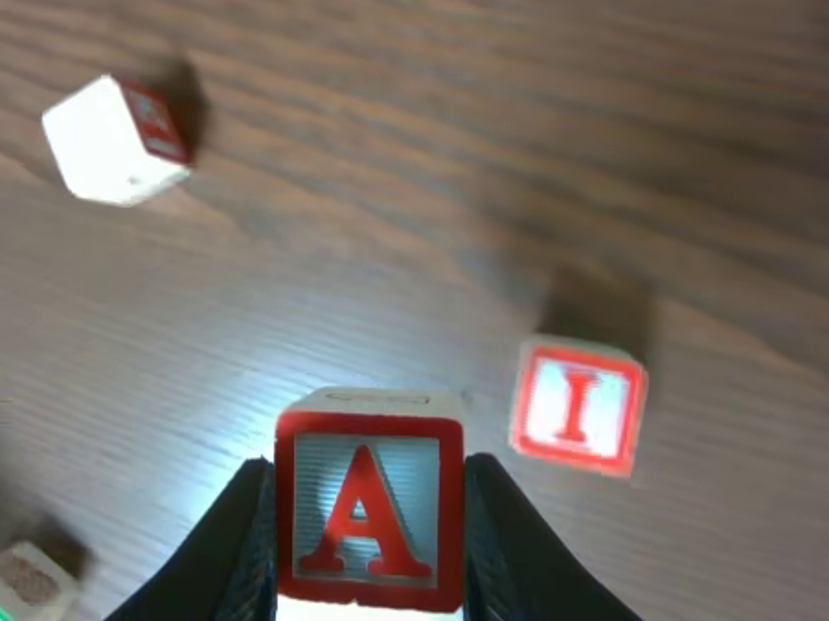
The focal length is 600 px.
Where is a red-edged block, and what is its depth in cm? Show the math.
Position in the image: (579, 381)
Endpoints: (517, 395), (640, 415)
Size in pixels = √((640 - 517)² + (415 - 395)²) = 125 px
True size ≈ 3.1 cm
Distance from the camera = focal length · true size / size in pixels = 600 · 3.1 / 125 = 14.9 cm
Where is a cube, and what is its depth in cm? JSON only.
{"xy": [17, 590], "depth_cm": 21.8}
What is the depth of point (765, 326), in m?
0.172
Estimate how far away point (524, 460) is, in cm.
19.1
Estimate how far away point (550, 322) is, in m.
0.187
